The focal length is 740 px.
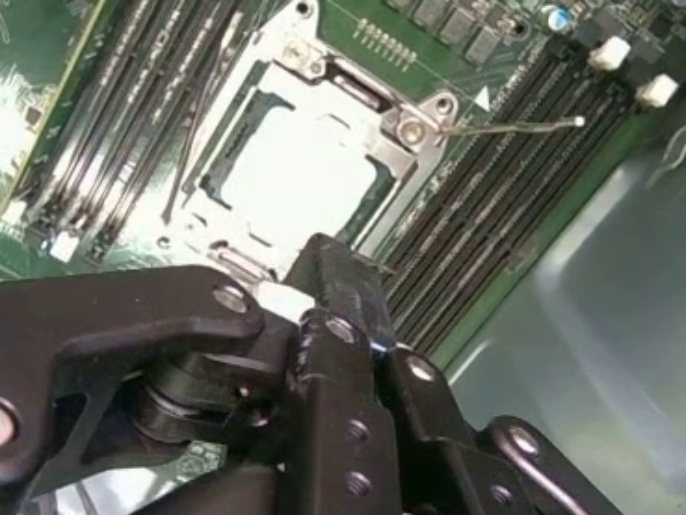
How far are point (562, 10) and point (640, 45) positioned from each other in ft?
0.095

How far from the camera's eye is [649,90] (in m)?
0.243

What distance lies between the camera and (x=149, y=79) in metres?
0.246

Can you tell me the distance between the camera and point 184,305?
0.342ft

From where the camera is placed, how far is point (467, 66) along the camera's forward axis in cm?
25.4

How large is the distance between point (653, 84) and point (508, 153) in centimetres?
4.8

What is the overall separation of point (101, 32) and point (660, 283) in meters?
0.183

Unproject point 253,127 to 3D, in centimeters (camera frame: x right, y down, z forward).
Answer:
(-3.0, -4.4, 25.0)

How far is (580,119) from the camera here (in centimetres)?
26.0

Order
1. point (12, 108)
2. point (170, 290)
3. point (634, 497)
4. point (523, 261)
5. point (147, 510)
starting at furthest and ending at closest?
point (523, 261) > point (12, 108) > point (634, 497) > point (170, 290) > point (147, 510)

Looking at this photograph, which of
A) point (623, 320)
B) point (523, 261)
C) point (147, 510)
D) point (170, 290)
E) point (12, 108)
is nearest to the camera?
point (147, 510)

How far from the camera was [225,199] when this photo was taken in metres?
0.258

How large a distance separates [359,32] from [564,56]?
0.066 m

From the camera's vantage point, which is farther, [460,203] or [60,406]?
[460,203]

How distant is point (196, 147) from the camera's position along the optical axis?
25.6cm

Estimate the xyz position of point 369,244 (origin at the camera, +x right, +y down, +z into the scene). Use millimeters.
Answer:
(9, -4, 274)

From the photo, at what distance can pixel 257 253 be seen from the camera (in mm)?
267

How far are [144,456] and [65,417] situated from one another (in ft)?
0.050

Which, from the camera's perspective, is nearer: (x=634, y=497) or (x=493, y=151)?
(x=634, y=497)

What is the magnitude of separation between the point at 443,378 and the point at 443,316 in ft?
0.514

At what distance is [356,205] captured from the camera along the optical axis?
262 mm

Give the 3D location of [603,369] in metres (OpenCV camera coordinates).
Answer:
(0.076, 0.033, 0.221)

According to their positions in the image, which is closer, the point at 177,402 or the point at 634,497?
the point at 177,402
